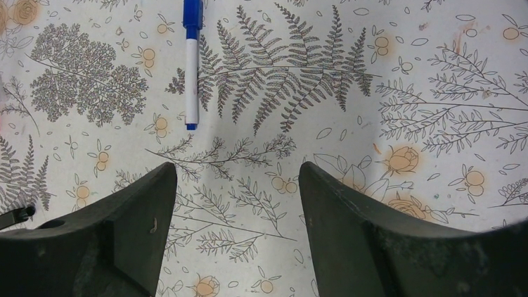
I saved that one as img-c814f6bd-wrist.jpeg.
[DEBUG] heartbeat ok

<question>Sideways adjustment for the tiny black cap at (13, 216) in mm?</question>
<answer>I'd say 196 millimetres left.</answer>
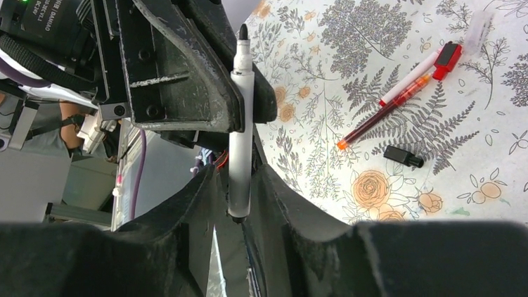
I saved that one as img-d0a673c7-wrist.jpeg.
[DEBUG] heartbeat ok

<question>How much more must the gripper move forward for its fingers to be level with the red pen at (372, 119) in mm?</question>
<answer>I'd say 135 millimetres.</answer>
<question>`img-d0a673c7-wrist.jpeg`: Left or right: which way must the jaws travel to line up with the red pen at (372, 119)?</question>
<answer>right</answer>
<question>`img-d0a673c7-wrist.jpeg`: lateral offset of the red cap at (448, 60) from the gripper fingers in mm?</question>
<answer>Should be 195 millimetres right.</answer>
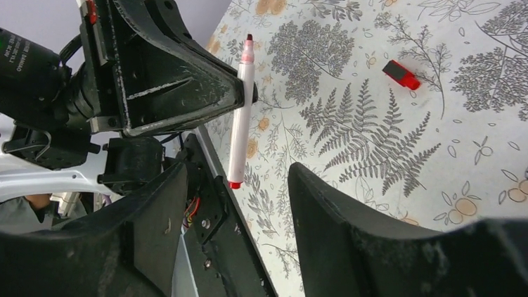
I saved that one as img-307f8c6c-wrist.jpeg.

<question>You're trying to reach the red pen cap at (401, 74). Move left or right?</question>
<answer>Hmm, right.</answer>
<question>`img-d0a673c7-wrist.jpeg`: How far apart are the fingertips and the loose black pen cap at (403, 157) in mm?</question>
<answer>approx 203 millimetres</answer>
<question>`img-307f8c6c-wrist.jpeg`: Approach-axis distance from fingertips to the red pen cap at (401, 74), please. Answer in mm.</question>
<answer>124 millimetres more.</answer>
